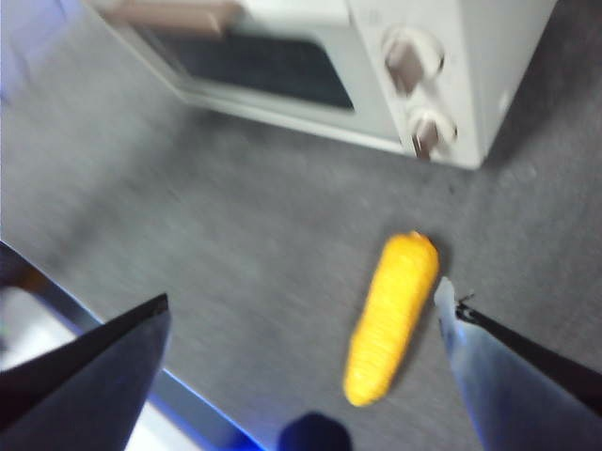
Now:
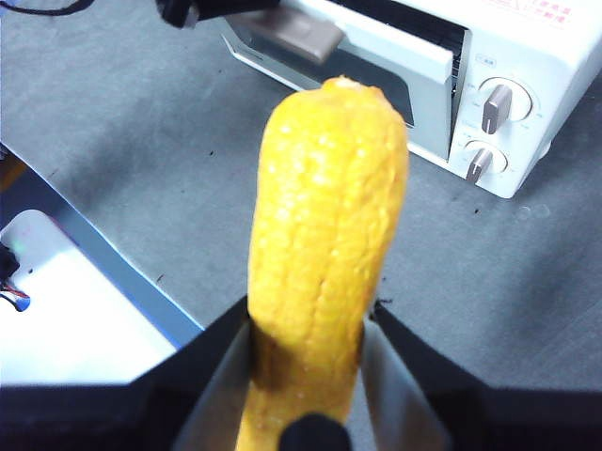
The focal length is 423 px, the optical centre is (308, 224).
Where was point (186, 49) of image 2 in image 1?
[140, 101]
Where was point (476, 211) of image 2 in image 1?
[451, 191]
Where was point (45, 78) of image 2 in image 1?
[22, 162]
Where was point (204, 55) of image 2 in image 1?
[157, 102]
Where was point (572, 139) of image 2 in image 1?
[545, 84]
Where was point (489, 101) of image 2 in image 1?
[389, 59]
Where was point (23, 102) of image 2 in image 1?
[4, 190]
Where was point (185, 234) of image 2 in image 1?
[158, 285]
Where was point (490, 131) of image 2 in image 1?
[406, 94]
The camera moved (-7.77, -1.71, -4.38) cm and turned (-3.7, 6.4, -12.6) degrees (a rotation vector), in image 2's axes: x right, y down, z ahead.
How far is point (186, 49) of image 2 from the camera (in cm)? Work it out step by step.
In image 1: (140, 101)
Lens distortion: small
With the camera's turn undone = (140, 101) rotated by (3.7, -6.4, 12.6) degrees = (115, 22)
Disparity in x = 115 − 186 = -71 px
Pixels from centre = 115 − 308 = -193 px
Depth = (focal length × move right − pixels from centre × move ahead) ÷ disparity = (423 × (-7.77) − (-193) × (-4.38)) ÷ (-71) = (-3286.71 − 845.34) ÷ (-71) = -4132.05 ÷ (-71) = 58.2 cm
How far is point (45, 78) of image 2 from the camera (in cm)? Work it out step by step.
In image 1: (22, 162)
Lens distortion: small
With the camera's turn undone = (22, 162) rotated by (3.7, -6.4, 12.6) degrees = (-32, 54)
Disparity in x = -32 − 45 = -77 px
Pixels from centre = -32 − 308 = -340 px
Depth = (focal length × move right − pixels from centre × move ahead) ÷ disparity = (423 × (-7.77) − (-340) × (-4.38)) ÷ (-77) = (-3286.71 − 1489.2) ÷ (-77) = -4775.91 ÷ (-77) = 62.0 cm
